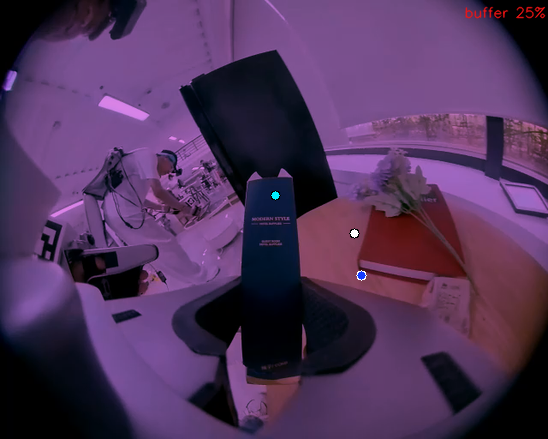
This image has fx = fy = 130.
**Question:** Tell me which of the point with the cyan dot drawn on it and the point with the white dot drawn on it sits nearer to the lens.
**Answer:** point with the cyan dot drawn on it

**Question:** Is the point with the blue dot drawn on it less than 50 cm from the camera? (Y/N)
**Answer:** Y

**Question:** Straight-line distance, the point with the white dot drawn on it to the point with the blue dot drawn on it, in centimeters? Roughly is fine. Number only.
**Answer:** 10

